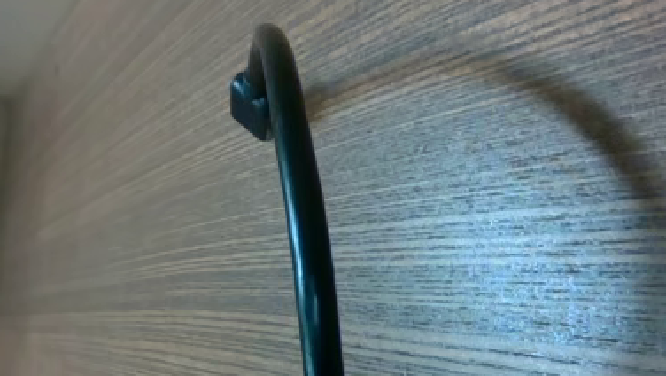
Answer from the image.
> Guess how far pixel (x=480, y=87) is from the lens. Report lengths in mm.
About 123 millimetres.
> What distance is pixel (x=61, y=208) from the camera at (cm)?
About 42.4 centimetres.
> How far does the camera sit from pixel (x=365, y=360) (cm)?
About 13.7 centimetres.
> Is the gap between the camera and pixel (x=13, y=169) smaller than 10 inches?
No.
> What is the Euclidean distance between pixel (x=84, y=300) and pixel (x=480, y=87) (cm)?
About 29.7 centimetres.
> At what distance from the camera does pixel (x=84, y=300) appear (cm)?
About 34.1 centimetres.
